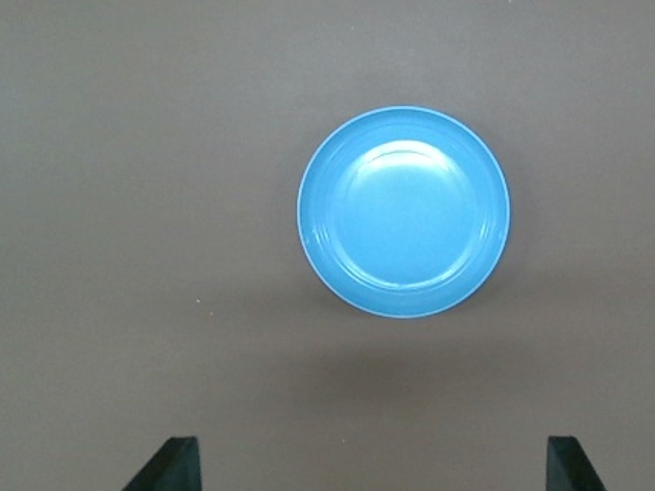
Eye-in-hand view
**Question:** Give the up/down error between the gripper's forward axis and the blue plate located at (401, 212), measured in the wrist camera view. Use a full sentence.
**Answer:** In the wrist view, the vertical jog that puts the tool tip in line with the blue plate is 4.1 cm up.

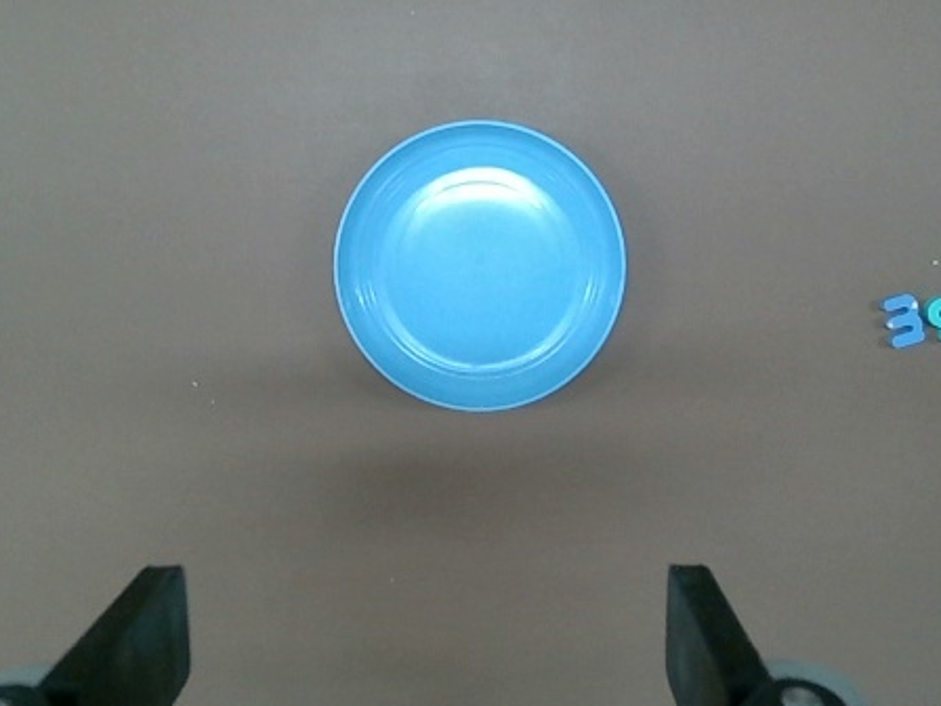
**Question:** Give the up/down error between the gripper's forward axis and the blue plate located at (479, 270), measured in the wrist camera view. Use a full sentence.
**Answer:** In the wrist view, the vertical jog that puts the tool tip in line with the blue plate located at (479, 270) is 3.1 cm up.

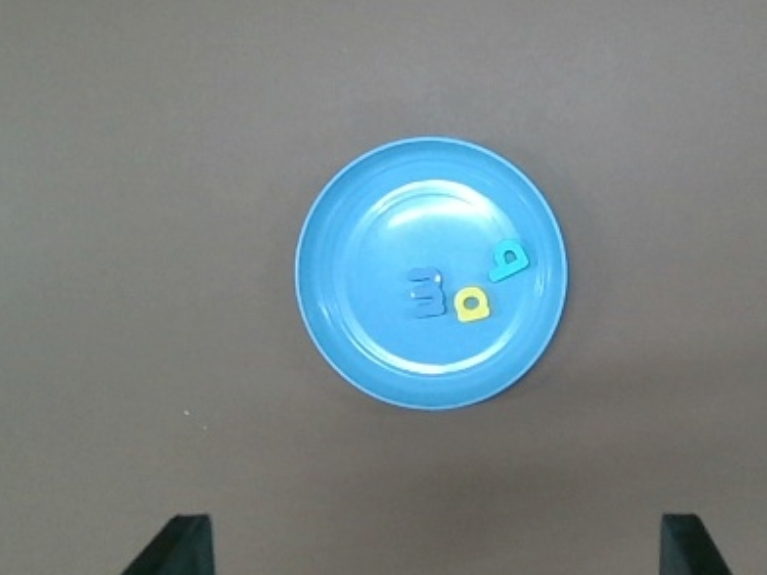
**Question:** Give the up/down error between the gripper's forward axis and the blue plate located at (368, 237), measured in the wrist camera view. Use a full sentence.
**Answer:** In the wrist view, the vertical jog that puts the tool tip in line with the blue plate is 3.3 cm up.

